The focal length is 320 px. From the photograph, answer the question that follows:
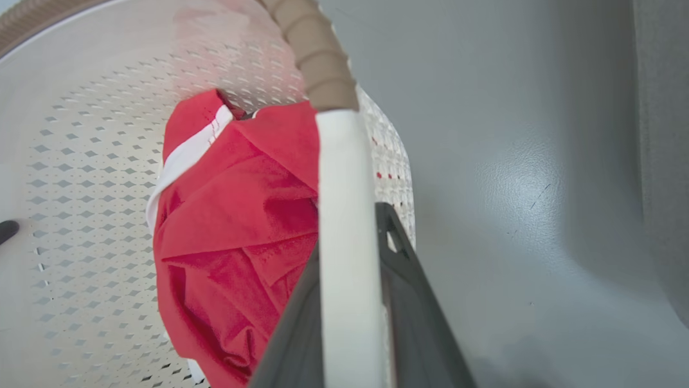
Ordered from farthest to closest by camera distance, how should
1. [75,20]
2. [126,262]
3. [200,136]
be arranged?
[126,262] → [200,136] → [75,20]

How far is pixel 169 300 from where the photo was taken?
16.0cm

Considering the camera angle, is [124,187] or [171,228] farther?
[124,187]

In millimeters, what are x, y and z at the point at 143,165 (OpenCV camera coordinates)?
(-147, -21, 229)

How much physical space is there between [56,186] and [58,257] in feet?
0.16

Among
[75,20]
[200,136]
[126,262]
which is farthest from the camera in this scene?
[126,262]

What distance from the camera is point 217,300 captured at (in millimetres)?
146

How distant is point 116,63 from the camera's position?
0.16 m

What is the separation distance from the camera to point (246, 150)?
0.15 metres

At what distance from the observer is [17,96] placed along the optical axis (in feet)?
0.53

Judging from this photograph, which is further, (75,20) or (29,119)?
(29,119)

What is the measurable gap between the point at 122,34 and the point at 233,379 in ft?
0.56

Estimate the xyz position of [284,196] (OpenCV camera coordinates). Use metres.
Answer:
(-0.025, 0.001, 0.133)

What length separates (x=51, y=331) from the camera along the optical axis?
20.4cm

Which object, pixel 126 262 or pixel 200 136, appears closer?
pixel 200 136

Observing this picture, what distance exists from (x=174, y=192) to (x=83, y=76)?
0.08m

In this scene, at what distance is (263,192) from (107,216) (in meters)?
0.17

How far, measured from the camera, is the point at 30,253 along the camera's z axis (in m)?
0.20

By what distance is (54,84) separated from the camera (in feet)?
0.54

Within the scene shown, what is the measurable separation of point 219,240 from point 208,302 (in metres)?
0.03

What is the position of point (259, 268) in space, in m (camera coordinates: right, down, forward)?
(-0.036, 0.031, 0.133)

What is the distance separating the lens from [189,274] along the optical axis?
0.487 feet

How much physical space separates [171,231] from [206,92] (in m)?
0.08
